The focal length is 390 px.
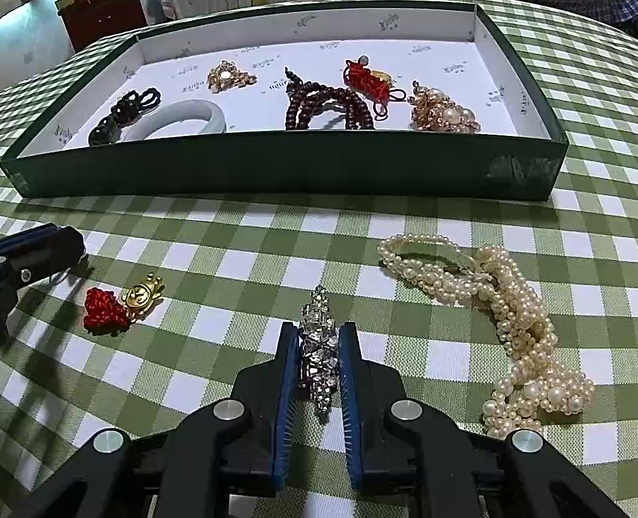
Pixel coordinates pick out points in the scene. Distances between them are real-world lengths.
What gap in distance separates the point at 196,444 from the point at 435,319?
95mm

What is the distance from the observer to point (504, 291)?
0.13 meters

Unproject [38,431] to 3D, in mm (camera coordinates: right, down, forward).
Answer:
(-113, 72, 116)

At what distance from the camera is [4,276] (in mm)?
108

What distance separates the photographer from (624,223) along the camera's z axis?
0.15 m

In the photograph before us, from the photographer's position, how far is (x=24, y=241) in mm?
134

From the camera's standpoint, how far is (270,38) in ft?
1.01

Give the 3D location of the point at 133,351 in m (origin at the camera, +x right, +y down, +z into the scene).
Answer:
(-0.072, 0.037, 0.138)

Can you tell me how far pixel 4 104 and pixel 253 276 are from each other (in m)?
0.55

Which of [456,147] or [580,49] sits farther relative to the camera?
[580,49]

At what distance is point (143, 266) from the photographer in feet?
0.54

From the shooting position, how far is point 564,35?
28.1 centimetres

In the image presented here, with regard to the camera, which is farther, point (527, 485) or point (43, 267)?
point (43, 267)

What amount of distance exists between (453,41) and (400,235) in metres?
0.23

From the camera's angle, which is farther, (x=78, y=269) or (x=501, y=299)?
(x=78, y=269)

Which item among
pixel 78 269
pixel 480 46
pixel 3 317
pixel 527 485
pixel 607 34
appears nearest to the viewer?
pixel 527 485

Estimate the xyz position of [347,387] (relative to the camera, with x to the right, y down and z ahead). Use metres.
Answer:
(0.007, 0.030, 0.088)

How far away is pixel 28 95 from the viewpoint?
38.6 cm

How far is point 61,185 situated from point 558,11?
60.8 centimetres

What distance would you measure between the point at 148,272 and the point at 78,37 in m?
2.22

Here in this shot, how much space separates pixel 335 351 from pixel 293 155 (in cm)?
8.4

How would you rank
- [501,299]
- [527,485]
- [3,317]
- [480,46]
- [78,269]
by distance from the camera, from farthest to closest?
[480,46], [78,269], [501,299], [3,317], [527,485]

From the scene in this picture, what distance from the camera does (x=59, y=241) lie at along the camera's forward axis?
0.475 feet
